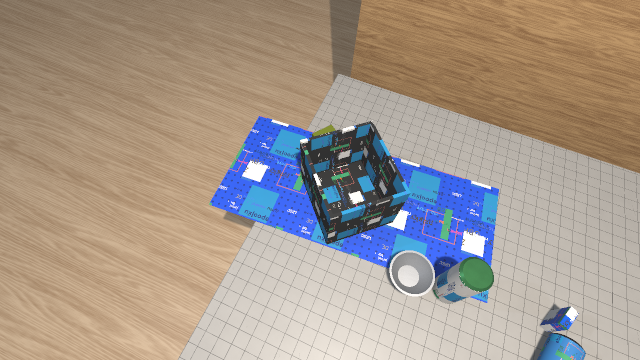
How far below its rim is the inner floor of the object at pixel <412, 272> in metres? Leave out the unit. 0.027
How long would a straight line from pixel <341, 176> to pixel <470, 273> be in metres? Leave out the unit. 0.324
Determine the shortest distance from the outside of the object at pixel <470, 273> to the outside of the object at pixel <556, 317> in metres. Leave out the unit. 0.145
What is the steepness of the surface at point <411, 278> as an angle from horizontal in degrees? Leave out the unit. 0
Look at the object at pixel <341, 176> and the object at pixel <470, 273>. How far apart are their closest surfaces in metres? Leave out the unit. 0.132
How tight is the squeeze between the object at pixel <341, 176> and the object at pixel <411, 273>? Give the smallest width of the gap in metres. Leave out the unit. 0.067
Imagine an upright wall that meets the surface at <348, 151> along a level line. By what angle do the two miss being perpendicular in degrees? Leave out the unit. 90
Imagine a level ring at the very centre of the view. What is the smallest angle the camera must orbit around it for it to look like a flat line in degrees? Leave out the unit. 62
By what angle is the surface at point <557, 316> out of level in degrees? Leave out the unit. 89
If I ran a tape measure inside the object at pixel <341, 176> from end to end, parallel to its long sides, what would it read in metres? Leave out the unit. 0.151
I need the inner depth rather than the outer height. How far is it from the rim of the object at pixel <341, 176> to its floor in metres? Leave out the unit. 0.133
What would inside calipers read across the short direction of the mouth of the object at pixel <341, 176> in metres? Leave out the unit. 0.134
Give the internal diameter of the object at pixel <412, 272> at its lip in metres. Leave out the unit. 0.076
